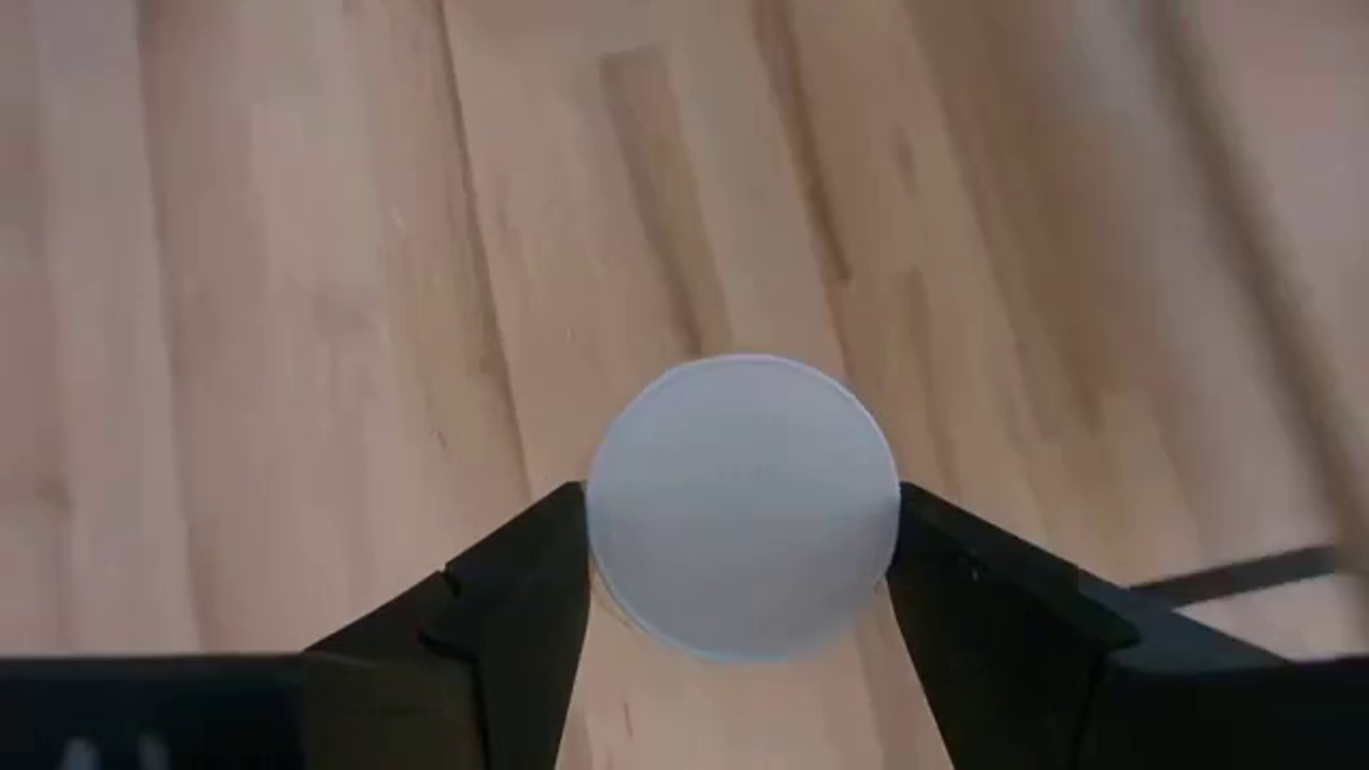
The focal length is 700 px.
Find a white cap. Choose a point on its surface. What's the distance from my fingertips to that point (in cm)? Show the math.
Where the fingertips would meet: at (747, 505), depth ≈ 10.9 cm
White cap: at (743, 473), depth ≈ 10.2 cm
Forward = object depth − fingertip depth = 10.2 − 10.9 = -0.7 cm
Right of the fingertips ≈ -0.1 cm
Down from the fingertips ≈ -0.6 cm
Total distance = √(forward² + right² + down²) = √((-0.7)² + (-0.1)² + (-0.6)²) = 0.9 cm
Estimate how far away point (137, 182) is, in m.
0.306
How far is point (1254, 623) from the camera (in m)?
0.266
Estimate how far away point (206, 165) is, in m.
0.307
